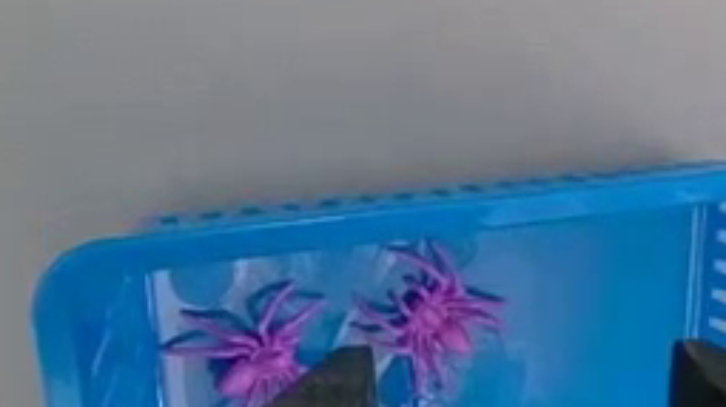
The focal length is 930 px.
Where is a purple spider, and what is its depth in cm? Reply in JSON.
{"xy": [249, 345], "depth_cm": 18.0}
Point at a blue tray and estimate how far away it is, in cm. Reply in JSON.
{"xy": [522, 288], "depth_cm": 19.9}
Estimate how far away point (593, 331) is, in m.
0.21
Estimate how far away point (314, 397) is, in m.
0.09
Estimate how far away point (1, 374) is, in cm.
16.8
